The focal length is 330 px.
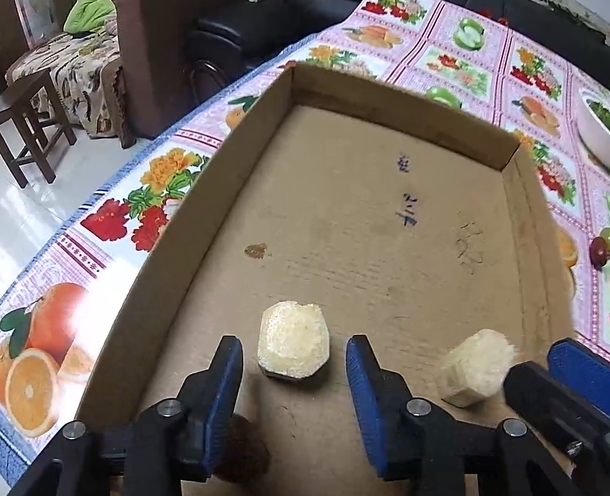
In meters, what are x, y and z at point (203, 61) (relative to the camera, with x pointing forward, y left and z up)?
(1.131, 0.396, 0.748)

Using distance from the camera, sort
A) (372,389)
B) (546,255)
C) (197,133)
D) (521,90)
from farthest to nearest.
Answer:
(521,90) > (197,133) > (546,255) > (372,389)

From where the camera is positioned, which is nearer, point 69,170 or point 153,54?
point 153,54

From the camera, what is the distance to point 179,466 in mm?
60

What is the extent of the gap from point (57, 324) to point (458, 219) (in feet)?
0.84

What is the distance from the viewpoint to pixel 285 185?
0.21 m

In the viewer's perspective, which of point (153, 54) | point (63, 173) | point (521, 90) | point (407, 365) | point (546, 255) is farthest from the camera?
point (63, 173)

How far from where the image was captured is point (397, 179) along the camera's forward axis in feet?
0.72

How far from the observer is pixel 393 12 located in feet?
1.33

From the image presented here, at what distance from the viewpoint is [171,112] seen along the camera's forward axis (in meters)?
1.27

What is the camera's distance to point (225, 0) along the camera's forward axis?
3.648 ft

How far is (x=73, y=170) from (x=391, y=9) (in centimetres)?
155.0

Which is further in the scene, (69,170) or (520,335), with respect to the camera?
(69,170)

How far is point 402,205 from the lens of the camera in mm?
207

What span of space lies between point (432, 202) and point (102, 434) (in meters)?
0.22

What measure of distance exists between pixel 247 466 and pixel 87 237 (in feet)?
0.52

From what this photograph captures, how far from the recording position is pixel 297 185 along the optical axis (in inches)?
8.17

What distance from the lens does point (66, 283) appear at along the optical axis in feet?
0.51

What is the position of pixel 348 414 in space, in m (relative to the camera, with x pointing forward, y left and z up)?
(0.133, -0.020, -0.073)

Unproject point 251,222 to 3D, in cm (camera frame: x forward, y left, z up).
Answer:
(18.7, 3.1, 1.4)

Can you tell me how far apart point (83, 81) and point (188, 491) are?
1.70m

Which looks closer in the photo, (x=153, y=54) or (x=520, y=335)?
(x=520, y=335)

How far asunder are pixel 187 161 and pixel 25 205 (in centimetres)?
160.6
